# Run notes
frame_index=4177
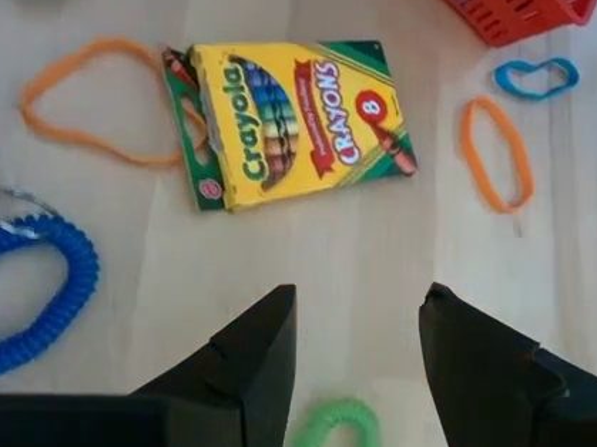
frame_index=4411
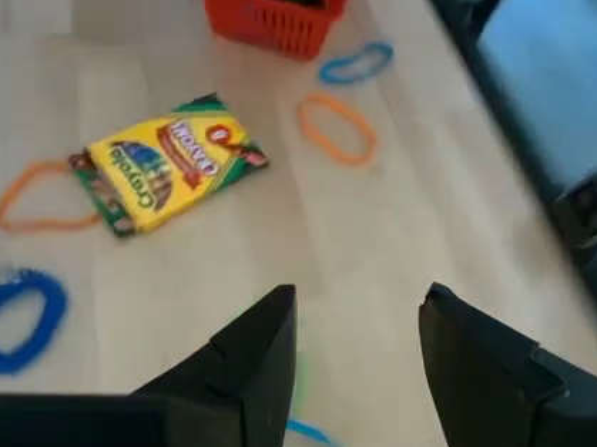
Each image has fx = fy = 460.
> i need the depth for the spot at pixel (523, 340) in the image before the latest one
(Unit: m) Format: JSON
{"value_m": 0.075}
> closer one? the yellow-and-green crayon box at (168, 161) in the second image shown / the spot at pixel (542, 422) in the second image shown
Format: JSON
{"value": "spot at pixel (542, 422) in the second image shown"}
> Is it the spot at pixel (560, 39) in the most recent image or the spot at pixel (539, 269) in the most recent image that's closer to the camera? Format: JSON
{"value": "spot at pixel (539, 269) in the most recent image"}
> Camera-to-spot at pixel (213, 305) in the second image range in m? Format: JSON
{"value_m": 0.273}
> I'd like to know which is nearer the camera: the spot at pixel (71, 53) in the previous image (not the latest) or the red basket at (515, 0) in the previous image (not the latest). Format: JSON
{"value": "spot at pixel (71, 53) in the previous image (not the latest)"}
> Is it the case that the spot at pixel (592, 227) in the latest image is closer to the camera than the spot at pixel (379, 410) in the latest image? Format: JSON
{"value": false}
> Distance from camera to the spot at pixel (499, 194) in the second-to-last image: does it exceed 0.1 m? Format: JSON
{"value": true}
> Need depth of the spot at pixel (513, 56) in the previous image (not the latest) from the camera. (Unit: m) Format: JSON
{"value_m": 0.285}
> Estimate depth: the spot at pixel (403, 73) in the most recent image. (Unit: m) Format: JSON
{"value_m": 0.389}
